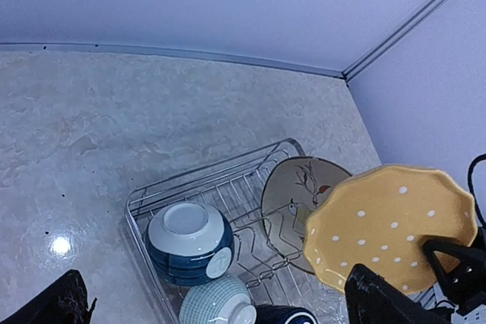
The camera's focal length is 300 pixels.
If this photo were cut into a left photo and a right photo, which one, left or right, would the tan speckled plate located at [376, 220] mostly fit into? right
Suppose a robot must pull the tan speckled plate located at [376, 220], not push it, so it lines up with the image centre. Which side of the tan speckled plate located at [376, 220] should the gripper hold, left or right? left
